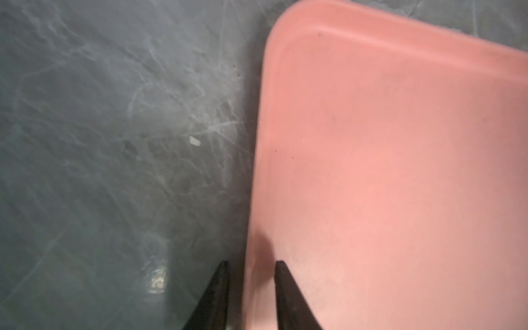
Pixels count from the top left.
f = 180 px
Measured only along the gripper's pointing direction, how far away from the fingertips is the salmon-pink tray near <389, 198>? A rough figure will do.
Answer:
3cm forward.
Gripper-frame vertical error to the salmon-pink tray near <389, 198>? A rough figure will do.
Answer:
2cm up.
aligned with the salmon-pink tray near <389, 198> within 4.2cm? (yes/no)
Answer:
no
